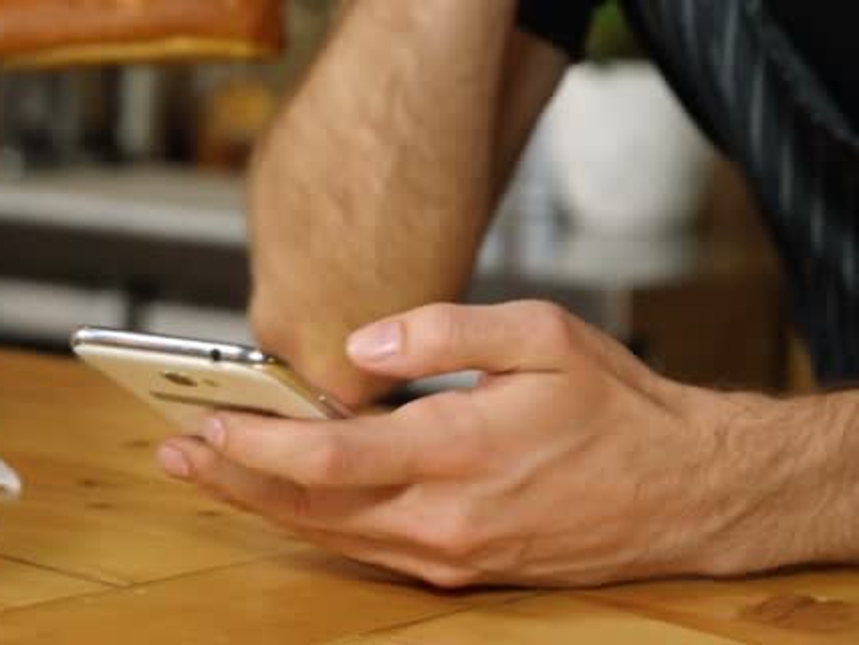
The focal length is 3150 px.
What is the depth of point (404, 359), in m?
0.867
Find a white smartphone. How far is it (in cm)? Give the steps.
Location: (200, 377)
Opposite edges: (71, 347), (347, 412)
Apparent size = sqrt((347 - 71)^2 + (412 - 347)^2) = 284 px
True size ≈ 7.8 cm
Depth = focal length * true size / apparent size = 3150 * 7.8 / 284 = 86.5 cm
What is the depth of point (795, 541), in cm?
92.9
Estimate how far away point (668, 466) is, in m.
0.908
